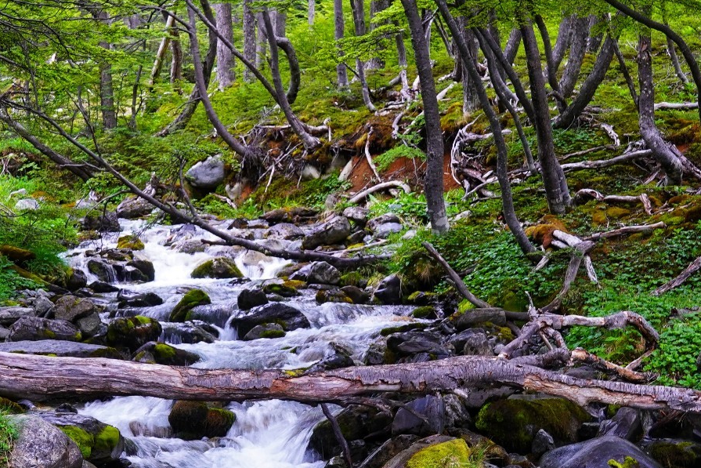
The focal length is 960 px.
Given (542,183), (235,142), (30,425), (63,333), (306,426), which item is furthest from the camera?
(235,142)

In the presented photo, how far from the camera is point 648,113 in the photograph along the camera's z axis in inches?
505

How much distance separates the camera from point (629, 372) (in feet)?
27.2

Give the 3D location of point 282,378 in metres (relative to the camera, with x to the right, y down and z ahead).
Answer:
(-0.54, 1.13, 7.64)

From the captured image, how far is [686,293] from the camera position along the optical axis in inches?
390

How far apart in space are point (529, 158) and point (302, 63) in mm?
14702

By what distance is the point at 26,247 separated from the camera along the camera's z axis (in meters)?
14.9

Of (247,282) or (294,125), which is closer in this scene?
(247,282)

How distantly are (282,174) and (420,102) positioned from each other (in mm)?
3464

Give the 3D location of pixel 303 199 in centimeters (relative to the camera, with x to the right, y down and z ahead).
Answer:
(-96, -70, 1934)

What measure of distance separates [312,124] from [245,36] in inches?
171

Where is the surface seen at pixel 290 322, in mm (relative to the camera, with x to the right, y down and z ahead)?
(-767, 1118, 12277)

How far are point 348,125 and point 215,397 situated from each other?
12863 mm

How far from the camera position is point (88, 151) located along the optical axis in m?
12.9

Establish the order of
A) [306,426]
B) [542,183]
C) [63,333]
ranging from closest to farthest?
[306,426], [63,333], [542,183]

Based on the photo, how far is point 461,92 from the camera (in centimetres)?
1809

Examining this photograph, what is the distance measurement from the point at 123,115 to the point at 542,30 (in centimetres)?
1648

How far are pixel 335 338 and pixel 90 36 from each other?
5.55 metres

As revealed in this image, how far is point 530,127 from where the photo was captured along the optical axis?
16.3m

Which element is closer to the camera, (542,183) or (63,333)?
(63,333)

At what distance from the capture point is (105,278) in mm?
15608

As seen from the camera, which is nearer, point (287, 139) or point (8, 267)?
point (8, 267)

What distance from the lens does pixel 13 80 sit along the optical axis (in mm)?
17116
